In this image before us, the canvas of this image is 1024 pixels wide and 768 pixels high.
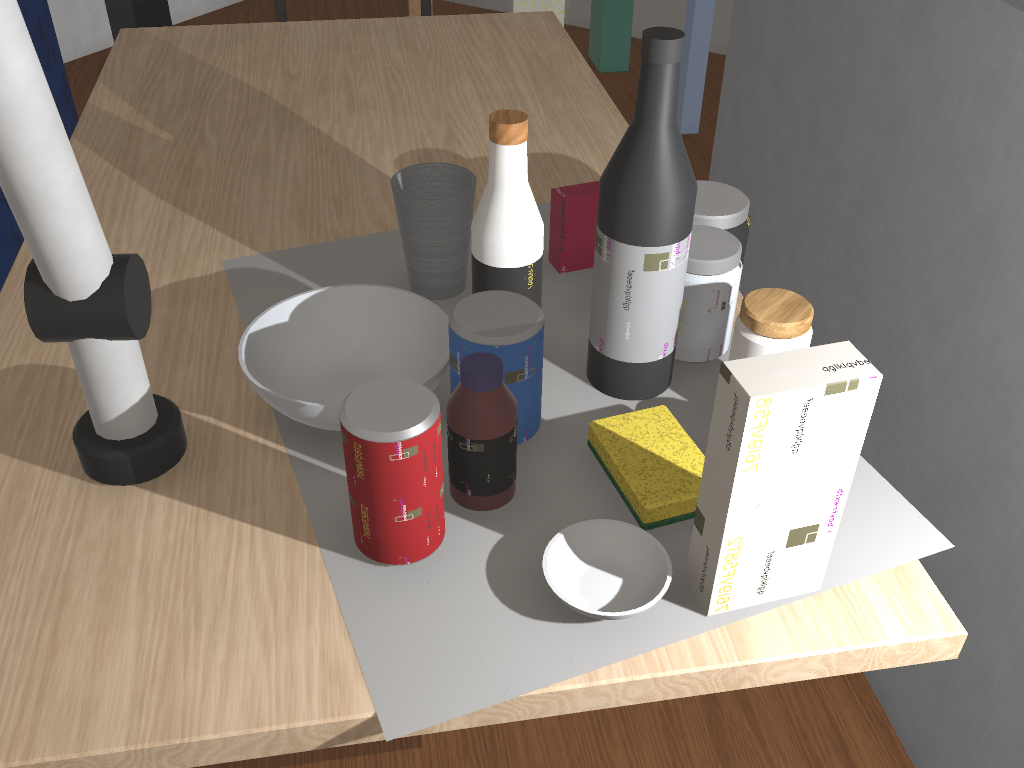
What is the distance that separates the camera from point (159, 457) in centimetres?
75.8

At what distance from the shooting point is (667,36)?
0.697 metres

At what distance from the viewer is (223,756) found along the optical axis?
603 millimetres

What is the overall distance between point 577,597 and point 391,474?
0.153 m

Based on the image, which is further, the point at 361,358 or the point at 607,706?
the point at 361,358

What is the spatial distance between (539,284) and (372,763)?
875 millimetres

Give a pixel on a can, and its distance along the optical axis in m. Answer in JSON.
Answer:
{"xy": [394, 470], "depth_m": 0.640}

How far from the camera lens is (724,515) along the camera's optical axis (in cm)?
61.2

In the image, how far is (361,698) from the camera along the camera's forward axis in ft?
2.007

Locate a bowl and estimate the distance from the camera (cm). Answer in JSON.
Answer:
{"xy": [607, 568], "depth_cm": 69.4}

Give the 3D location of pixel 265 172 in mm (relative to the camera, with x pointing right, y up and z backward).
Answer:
(-301, 258, -1207)

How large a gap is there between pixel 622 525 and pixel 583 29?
12.132ft

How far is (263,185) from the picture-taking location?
3.867ft

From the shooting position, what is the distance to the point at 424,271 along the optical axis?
0.957 m

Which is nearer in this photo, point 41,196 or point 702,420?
point 41,196

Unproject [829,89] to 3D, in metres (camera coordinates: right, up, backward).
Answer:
(0.473, 0.439, -1.474)

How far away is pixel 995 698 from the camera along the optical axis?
1204mm

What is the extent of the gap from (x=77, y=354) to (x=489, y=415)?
0.977 feet

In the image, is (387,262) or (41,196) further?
(387,262)
